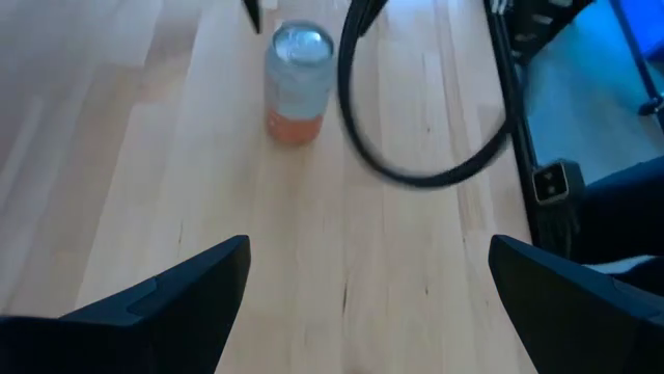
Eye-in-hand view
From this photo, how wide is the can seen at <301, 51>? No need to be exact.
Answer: 6 cm.
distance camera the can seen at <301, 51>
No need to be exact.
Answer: 28 cm.
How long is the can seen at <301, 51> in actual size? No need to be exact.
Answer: 12 cm.
